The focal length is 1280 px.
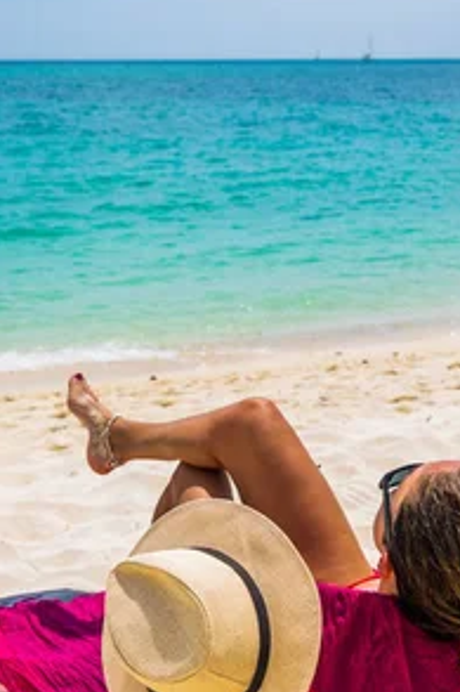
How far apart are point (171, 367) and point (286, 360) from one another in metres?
0.87

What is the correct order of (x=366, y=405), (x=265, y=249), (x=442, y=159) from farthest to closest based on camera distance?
1. (x=442, y=159)
2. (x=265, y=249)
3. (x=366, y=405)

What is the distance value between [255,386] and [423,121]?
33451 mm

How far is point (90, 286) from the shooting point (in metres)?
12.8

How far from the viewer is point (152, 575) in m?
2.34

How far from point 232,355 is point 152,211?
8941 mm

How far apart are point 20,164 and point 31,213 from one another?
7.35m

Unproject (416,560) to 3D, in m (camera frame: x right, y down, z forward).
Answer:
(0.36, 0.41, 2.45)

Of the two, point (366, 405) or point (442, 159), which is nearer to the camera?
point (366, 405)

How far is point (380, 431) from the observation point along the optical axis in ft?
20.0

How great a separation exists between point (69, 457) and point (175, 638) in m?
3.77

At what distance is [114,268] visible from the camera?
1392 centimetres

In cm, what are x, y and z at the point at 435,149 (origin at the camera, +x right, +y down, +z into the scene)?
(473, -452, 2934)

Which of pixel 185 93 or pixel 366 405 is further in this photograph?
pixel 185 93

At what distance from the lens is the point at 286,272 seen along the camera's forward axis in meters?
13.6

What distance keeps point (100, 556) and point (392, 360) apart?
4735mm

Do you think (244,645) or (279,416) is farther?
(279,416)

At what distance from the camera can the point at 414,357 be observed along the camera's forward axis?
9.08m

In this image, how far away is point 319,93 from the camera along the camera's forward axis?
63.9 meters

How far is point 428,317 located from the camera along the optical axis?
37.2ft

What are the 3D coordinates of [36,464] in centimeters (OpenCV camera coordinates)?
(-87, 53, 587)

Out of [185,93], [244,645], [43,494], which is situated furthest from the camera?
[185,93]

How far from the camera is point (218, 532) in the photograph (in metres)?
2.56
